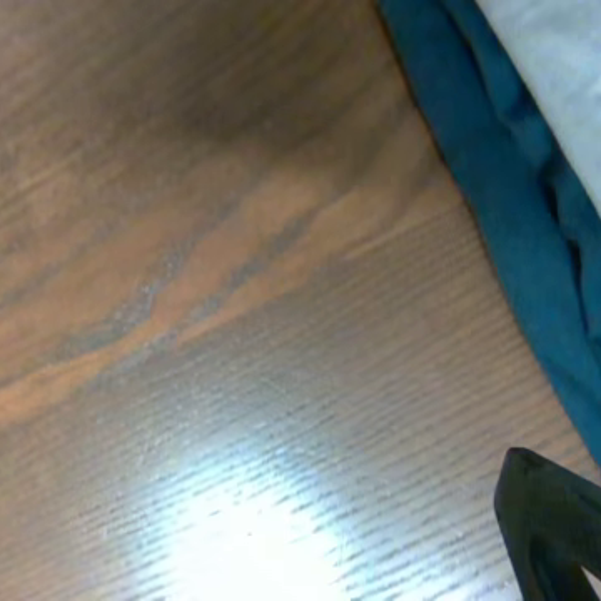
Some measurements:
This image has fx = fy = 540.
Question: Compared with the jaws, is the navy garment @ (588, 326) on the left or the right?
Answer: right

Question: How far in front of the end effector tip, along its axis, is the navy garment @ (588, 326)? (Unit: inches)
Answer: 4.0 in

